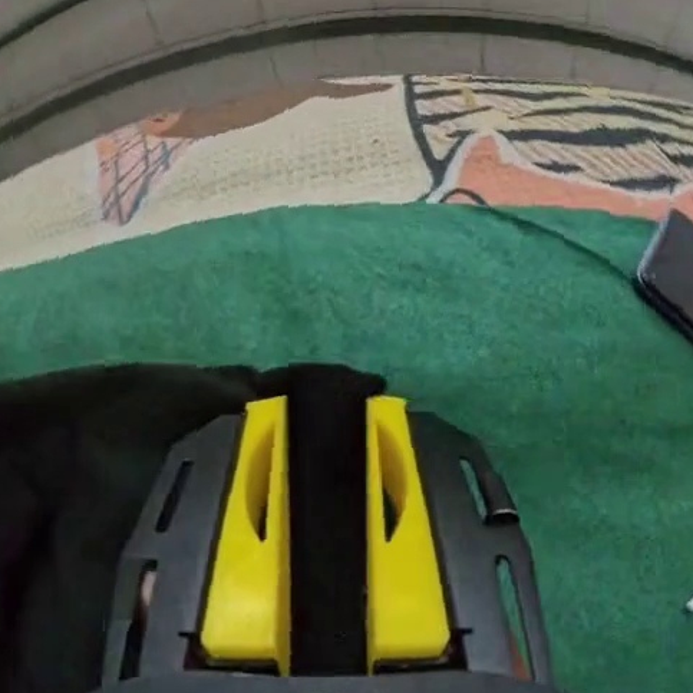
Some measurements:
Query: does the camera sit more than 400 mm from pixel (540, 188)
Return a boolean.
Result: False
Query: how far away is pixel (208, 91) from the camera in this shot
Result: Around 80.0 cm
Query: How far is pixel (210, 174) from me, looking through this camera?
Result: Around 33.0 cm
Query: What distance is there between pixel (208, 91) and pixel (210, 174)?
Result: Around 66.8 cm
